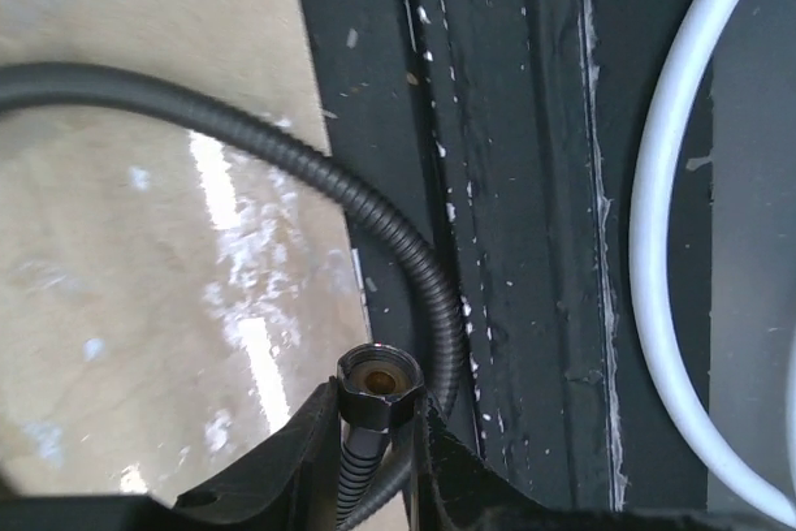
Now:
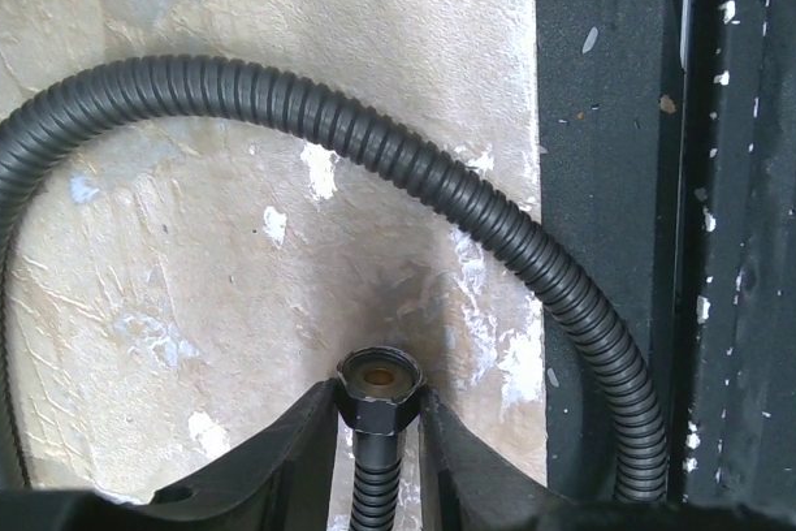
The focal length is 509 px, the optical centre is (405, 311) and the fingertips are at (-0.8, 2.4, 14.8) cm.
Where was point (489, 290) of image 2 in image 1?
[304, 214]
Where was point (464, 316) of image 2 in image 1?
[290, 235]
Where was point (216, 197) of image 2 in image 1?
[89, 161]
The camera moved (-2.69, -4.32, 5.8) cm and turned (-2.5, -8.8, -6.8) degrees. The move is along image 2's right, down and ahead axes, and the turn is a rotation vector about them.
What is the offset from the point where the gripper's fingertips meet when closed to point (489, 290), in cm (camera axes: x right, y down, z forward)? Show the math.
Same point in image 1: (304, 214)
Lens distortion: small
Without the rotation = (304, 214) rotated by (2.5, 8.8, 6.8) degrees = (396, 186)
Disparity in y = 186 − 290 = -104 px
Pixels from centre = 186 − 311 = -125 px
Depth = (focal length × move down − pixels from centre × move ahead) ÷ disparity = (509 × (-4.32) − (-125) × 5.8) ÷ (-104) = (-2198.88 − (-725)) ÷ (-104) = -1473.88 ÷ (-104) = 14.2 cm
Right of the camera = (x − centre x) × depth ÷ focal length = (489 − 405) × 14.2 ÷ 509 = 2.3 cm
Down from the camera = (y − centre y) × depth ÷ focal length = (290 − 311) × 14.2 ÷ 509 = -0.6 cm
From the fingertips = (right, down, depth) − fingertips = (2.3, -0.6, 14.2) − (-0.8, 2.4, 14.8) = (3.1, -3.0, -0.6) cm
Between the fingers? no
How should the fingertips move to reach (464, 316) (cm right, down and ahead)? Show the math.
Same point in image 1: (290, 235)
Lens distortion: small
Without the rotation = (290, 235) rotated by (2.5, 8.8, 6.8) degrees = (380, 206)
Disparity in y = 206 − 316 = -110 px
Pixels from centre = 206 − 311 = -105 px
Depth = (focal length × move down − pixels from centre × move ahead) ÷ disparity = (509 × (-4.32) − (-105) × 5.8) ÷ (-110) = (-2198.88 − (-609)) ÷ (-110) = -1589.88 ÷ (-110) = 14.5 cm
Right of the camera = (x − centre x) × depth ÷ focal length = (464 − 405) × 14.5 ÷ 509 = 1.7 cm
Down from the camera = (y − centre y) × depth ÷ focal length = (316 − 311) × 14.5 ÷ 509 = 0.1 cm
From the fingertips = (right, down, depth) − fingertips = (1.7, 0.1, 14.5) − (-0.8, 2.4, 14.8) = (2.5, -2.3, -0.3) cm
Between the fingers? maybe
